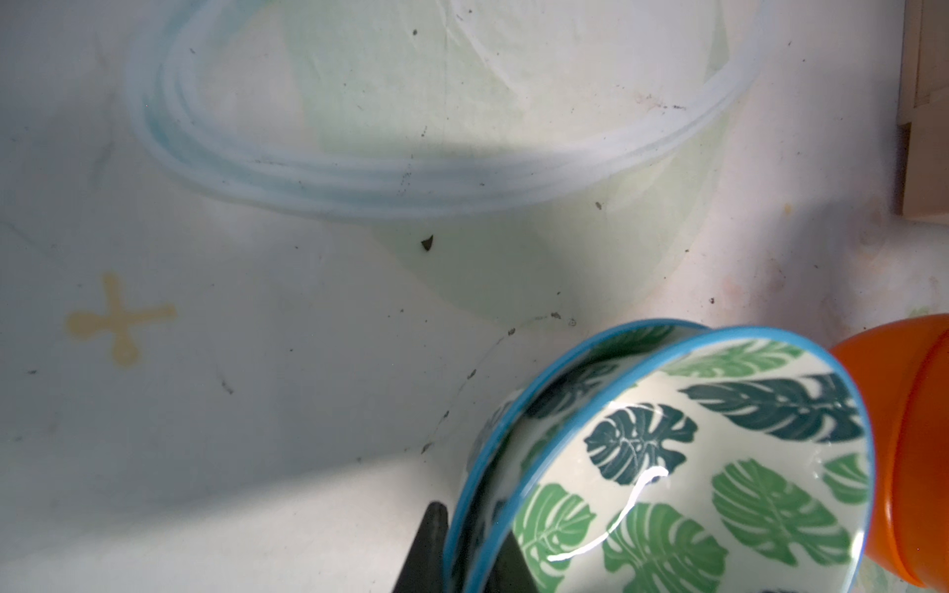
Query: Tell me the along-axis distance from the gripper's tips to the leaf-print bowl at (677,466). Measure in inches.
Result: 0.9 inches
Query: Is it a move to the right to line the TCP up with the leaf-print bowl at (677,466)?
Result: Yes
